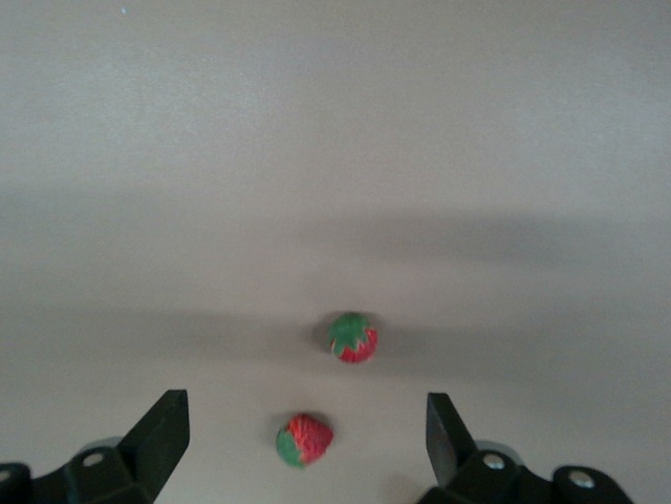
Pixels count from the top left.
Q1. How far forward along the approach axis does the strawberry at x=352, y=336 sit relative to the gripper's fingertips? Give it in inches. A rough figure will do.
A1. About 3 in, forward only.

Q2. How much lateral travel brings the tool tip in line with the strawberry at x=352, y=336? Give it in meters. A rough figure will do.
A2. Looks like 0.02 m right.

